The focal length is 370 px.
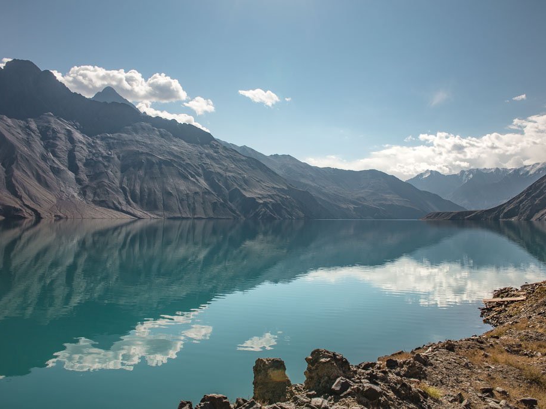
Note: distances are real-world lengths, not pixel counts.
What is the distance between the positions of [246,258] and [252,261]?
5.07m

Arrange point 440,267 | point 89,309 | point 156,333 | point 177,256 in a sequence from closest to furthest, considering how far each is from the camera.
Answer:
point 156,333, point 89,309, point 440,267, point 177,256

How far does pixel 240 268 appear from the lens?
65301mm

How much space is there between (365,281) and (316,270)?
1193 centimetres

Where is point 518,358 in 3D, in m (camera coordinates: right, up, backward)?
(12.95, -8.17, -19.24)

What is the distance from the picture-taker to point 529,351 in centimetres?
2000

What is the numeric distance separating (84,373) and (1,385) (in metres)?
3.85

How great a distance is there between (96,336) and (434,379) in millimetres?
23599

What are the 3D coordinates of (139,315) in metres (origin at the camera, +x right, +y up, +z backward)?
(-12.27, -10.32, -34.06)

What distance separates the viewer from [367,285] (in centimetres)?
4951

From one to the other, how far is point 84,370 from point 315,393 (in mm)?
15688

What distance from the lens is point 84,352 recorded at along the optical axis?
2450 cm

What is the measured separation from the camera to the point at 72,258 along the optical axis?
69.5m

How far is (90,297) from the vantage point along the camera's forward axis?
41.2m

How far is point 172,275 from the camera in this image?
56.7 m

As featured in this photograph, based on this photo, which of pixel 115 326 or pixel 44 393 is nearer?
pixel 44 393

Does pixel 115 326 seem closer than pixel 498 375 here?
No

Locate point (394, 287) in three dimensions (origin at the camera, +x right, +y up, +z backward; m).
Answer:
(16.13, -11.08, -48.85)

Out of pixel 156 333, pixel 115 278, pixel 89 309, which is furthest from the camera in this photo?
pixel 115 278

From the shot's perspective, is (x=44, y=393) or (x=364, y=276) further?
(x=364, y=276)

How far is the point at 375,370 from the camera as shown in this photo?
14.6 meters

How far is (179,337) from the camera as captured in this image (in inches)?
1095

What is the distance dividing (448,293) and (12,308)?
4759 cm
